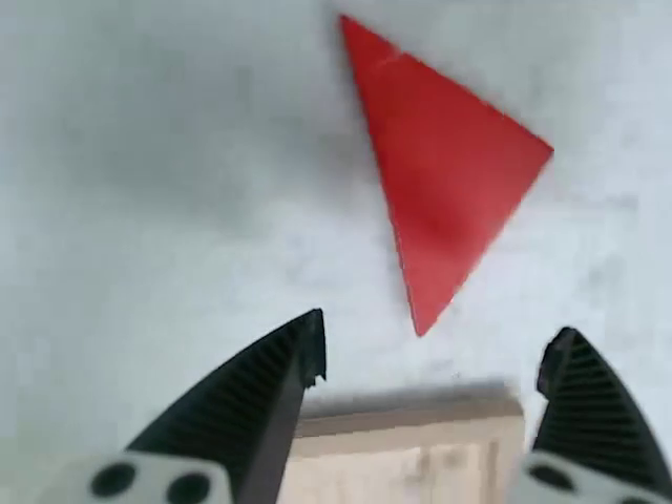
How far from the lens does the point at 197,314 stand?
0.159 meters

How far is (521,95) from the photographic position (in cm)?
13.8

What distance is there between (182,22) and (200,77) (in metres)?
0.014

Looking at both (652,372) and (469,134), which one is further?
(652,372)

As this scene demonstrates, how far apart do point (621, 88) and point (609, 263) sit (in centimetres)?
5.6

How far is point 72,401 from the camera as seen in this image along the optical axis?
17.0cm

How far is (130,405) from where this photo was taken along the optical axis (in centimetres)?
17.2

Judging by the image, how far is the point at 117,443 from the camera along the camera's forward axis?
7.01 inches

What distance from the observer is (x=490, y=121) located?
0.140 m

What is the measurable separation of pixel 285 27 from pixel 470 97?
5.5 cm

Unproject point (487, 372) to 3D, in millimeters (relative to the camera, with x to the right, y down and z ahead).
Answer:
(51, 44, 174)

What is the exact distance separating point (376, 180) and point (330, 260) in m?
0.030

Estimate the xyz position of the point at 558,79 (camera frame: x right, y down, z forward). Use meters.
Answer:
(0.060, -0.050, 0.137)

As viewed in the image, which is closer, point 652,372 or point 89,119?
point 89,119

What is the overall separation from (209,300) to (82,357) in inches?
1.96

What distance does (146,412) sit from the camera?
0.174 metres

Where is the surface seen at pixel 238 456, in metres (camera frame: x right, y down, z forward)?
(-0.019, 0.035, 0.082)

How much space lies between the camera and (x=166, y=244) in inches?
5.88

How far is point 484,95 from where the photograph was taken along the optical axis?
138 mm

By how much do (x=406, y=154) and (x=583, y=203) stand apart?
0.059m
